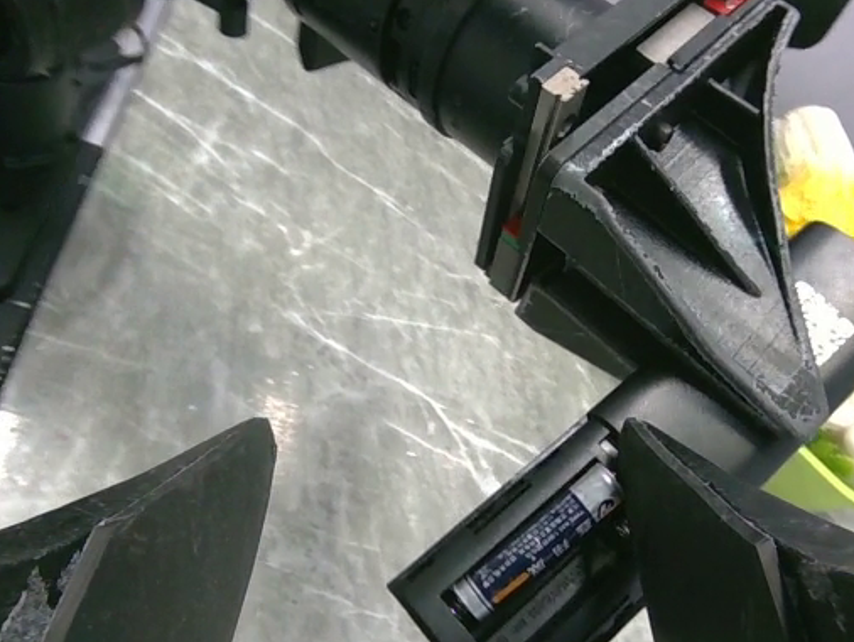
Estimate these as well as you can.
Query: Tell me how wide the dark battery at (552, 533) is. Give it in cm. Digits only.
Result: 1.0
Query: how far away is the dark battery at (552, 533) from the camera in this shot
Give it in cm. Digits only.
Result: 14.3
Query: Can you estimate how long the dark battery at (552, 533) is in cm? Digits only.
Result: 4.3
